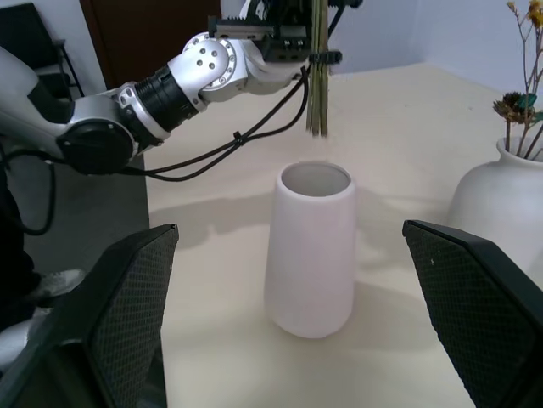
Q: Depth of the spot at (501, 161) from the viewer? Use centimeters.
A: 26.9cm.
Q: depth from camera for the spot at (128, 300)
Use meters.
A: 0.066m.
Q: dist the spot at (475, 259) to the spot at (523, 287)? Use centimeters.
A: 1.0cm.
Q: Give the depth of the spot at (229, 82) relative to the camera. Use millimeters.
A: 317mm.
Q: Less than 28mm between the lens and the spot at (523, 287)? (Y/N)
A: N.
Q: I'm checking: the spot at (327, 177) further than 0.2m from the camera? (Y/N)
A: Y.
